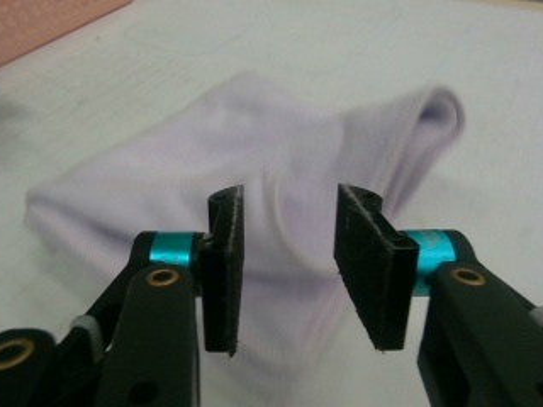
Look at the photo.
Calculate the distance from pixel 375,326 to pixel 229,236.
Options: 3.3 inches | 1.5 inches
1.5 inches
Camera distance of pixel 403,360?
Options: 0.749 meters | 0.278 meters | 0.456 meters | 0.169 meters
0.169 meters
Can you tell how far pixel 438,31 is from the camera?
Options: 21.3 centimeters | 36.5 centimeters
36.5 centimeters
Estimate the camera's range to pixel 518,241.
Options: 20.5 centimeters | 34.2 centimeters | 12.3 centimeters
20.5 centimeters
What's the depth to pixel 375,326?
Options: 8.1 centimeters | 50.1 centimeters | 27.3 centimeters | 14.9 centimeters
8.1 centimeters
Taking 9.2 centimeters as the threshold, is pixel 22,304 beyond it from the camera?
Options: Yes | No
Yes
